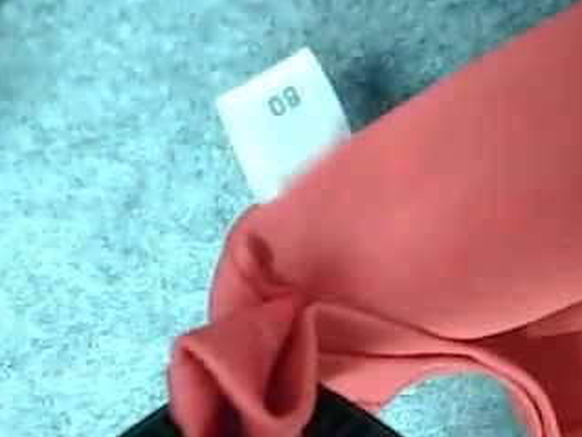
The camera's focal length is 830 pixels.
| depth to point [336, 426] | 117 mm |
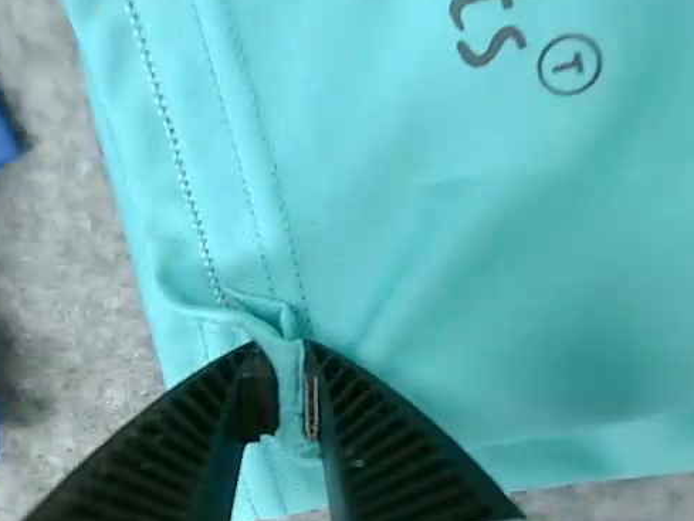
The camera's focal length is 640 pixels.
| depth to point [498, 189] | 130 mm |
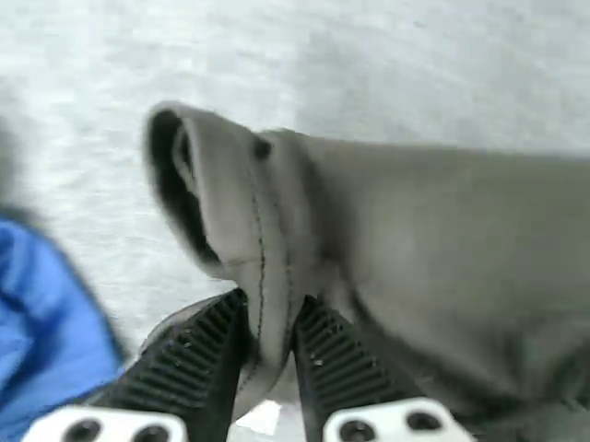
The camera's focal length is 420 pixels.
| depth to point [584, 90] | 176 mm |
